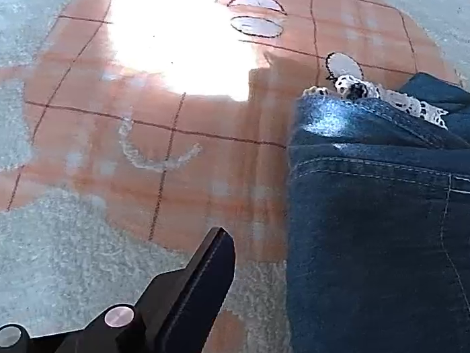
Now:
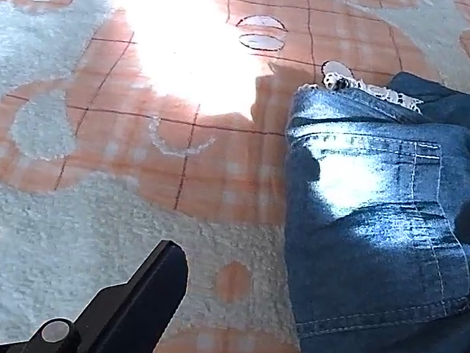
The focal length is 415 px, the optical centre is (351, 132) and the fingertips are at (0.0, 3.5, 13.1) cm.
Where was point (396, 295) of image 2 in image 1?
out of view
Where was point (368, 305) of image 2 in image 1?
out of view
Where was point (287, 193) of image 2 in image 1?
[289, 225]
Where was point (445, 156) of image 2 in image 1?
out of view
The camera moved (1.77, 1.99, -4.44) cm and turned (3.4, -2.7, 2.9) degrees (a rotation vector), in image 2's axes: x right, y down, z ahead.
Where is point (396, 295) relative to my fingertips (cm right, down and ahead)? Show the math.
Match in image 1: out of view, so can't triangulate
Depth by eye ≈ 16.3 cm
Right of the camera ≈ 1.9 cm
Down from the camera ≈ 6.8 cm
Offset = (right, down, depth) - fingertips = (1.9, 6.8, 16.3) - (0.0, 3.5, 13.1) = (1.9, 3.3, 3.2) cm
Between the fingers? no
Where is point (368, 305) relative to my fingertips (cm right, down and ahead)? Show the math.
Match in image 1: out of view, so can't triangulate
Depth by eye ≈ 16.1 cm
Right of the camera ≈ 0.7 cm
Down from the camera ≈ 7.2 cm
Offset = (right, down, depth) - fingertips = (0.7, 7.2, 16.1) - (0.0, 3.5, 13.1) = (0.7, 3.7, 3.0) cm
Between the fingers? no
